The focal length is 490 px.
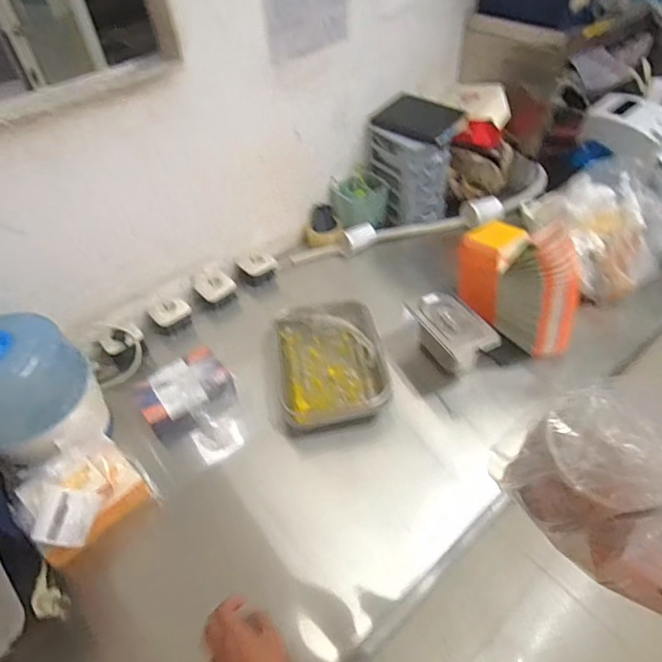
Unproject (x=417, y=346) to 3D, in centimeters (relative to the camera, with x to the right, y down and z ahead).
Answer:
(19.3, 3.6, 108.8)

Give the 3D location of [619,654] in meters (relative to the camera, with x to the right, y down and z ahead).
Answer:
(0.806, 0.905, 1.359)

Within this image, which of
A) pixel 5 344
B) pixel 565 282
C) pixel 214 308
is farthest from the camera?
pixel 214 308

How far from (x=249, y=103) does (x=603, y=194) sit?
80.5 centimetres

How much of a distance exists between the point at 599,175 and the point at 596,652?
1295mm

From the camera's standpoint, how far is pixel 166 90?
897 millimetres

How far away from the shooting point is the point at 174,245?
3.583 feet

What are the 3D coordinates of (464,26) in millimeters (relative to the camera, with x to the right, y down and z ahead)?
(357, -814, 1299)

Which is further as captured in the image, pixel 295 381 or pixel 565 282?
pixel 295 381

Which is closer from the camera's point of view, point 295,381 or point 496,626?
point 295,381

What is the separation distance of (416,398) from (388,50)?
0.852 metres

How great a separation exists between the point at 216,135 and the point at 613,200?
883 millimetres

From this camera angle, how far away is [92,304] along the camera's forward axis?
1.026 m

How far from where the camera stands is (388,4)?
112.7 cm

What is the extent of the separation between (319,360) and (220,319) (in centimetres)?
31.3

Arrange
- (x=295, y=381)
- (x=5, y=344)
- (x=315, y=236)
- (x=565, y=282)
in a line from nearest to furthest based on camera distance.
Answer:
(x=5, y=344) → (x=565, y=282) → (x=295, y=381) → (x=315, y=236)

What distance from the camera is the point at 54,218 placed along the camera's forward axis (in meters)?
0.903

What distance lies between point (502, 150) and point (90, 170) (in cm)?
107.2

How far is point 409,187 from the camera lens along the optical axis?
125.9 cm

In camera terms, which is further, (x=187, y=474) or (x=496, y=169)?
(x=496, y=169)

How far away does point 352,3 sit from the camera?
1.065 metres

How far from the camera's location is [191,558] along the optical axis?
3.260 feet

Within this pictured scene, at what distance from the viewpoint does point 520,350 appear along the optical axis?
1042mm
